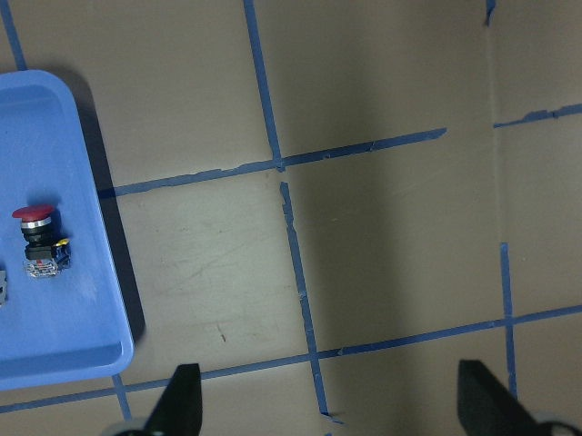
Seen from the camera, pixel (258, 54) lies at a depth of 43.4 centimeters.
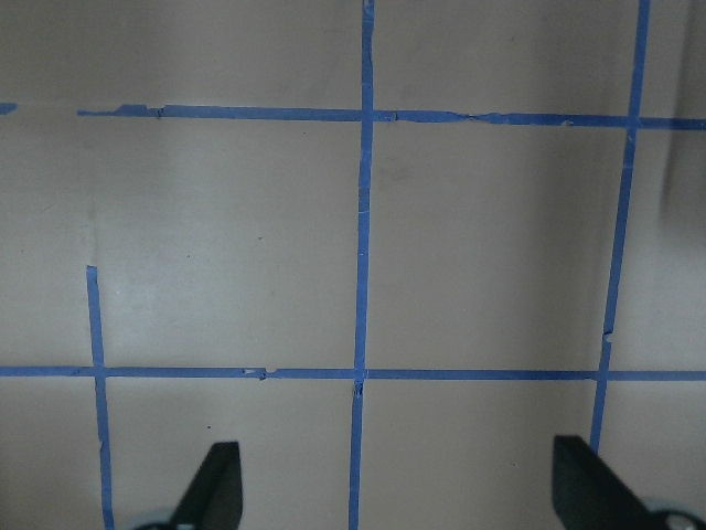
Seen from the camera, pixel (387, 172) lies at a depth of 45.8 centimeters.
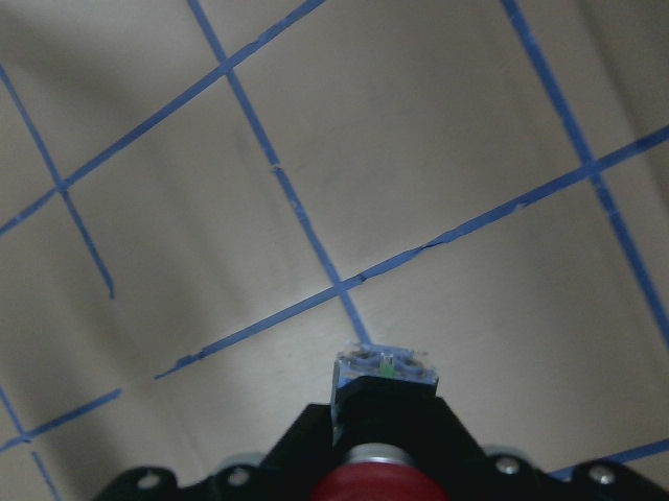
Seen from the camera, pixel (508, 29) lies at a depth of 38.7 centimeters.
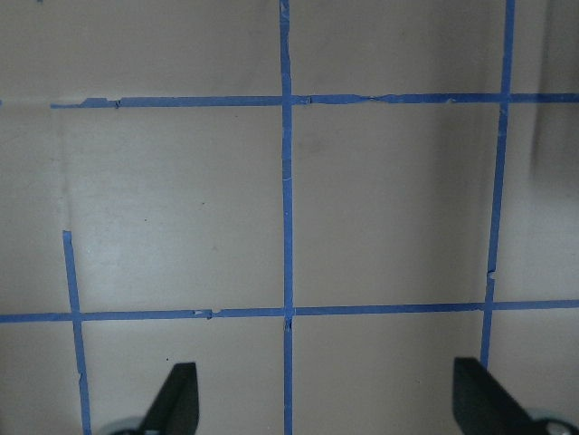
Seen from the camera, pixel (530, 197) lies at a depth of 47.8 centimeters.
